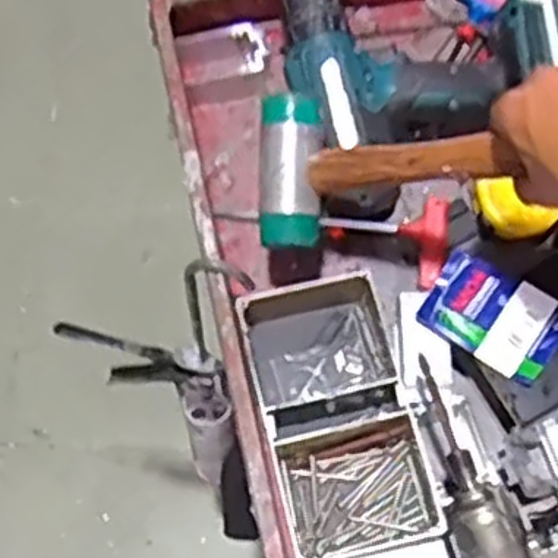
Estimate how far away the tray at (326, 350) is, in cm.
71.3
